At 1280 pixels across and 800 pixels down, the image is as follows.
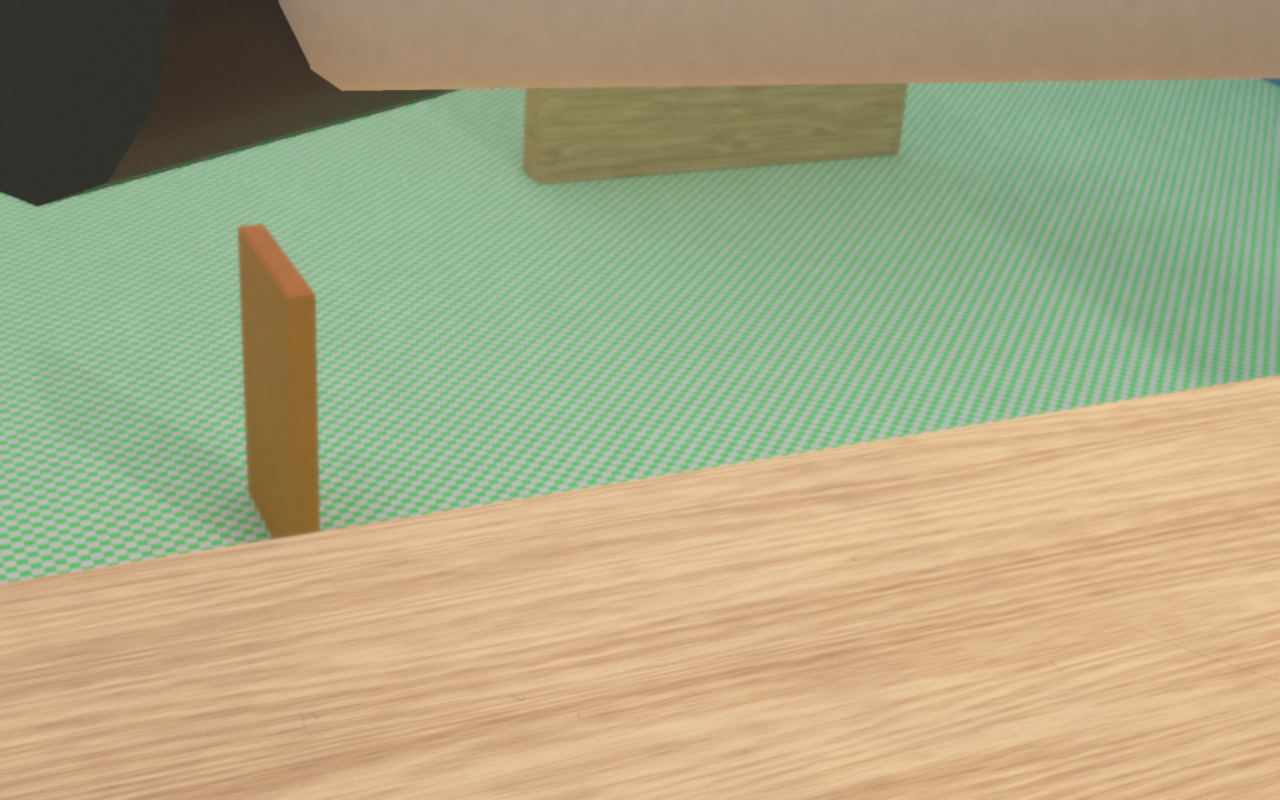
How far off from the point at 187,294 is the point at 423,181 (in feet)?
2.29

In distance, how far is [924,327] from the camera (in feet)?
9.07

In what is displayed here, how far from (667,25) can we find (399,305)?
2.51 metres

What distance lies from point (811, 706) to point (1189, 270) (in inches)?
110.18

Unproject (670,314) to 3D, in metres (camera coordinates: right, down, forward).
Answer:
(0.049, -0.138, 2.746)

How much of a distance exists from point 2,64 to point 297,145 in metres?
3.24

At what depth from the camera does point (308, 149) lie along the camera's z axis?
3.40 m

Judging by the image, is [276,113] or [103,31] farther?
[276,113]

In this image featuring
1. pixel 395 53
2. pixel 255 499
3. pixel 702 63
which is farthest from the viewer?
pixel 255 499

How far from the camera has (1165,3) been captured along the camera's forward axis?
0.644 ft

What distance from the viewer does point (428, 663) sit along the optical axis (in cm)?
48.6

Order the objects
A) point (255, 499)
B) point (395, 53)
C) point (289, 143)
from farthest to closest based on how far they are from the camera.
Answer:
point (289, 143) → point (255, 499) → point (395, 53)

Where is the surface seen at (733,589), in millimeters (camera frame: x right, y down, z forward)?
(29, 59, 533)

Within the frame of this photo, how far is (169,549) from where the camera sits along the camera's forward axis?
6.550 ft

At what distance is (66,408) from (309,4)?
2180 millimetres

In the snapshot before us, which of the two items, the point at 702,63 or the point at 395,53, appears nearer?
the point at 702,63

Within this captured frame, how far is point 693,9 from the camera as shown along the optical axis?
0.23m

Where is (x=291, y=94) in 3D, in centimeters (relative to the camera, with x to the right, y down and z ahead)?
(-5.6, -4.9, 27.2)

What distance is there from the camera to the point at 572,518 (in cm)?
56.7

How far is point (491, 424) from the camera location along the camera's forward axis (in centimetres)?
234.6

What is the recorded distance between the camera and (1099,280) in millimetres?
3016

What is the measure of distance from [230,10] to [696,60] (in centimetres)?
6.9
